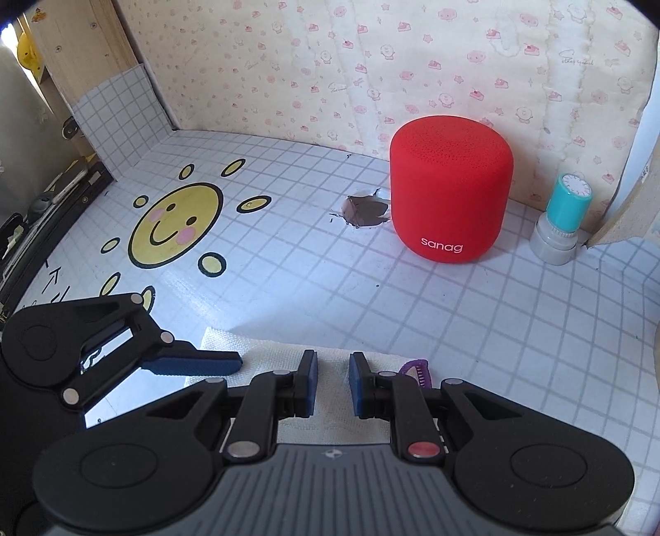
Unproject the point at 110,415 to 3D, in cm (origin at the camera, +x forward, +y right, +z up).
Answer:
(17.7, -17.3, -10.0)

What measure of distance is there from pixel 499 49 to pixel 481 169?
0.092 m

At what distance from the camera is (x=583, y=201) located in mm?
134

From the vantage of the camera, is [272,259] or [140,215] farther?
[140,215]

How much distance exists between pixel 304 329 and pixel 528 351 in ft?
0.460

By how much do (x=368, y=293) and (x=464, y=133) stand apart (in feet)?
0.386

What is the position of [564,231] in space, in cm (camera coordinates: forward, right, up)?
(15.8, 15.3, 3.7)

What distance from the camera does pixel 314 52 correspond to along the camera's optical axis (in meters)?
0.206

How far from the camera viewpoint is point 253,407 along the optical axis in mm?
73

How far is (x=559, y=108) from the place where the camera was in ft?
0.435

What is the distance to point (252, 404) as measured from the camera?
0.074 m

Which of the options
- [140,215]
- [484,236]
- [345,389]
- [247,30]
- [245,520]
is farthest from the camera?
[140,215]

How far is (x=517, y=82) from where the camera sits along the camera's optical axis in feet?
0.452

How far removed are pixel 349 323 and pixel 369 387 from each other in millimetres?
93

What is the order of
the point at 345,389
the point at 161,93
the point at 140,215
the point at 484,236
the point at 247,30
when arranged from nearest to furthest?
the point at 345,389 < the point at 484,236 < the point at 247,30 < the point at 140,215 < the point at 161,93

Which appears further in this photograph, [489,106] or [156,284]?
[156,284]

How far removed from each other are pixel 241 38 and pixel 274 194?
0.174 metres

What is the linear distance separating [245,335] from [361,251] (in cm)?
9.9

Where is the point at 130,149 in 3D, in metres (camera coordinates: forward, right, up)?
(0.381, -0.324, 0.220)

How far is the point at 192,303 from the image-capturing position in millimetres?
220

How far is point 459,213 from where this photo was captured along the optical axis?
6.09 inches

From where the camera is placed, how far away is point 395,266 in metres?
0.205

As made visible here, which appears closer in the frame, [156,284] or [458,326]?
[458,326]
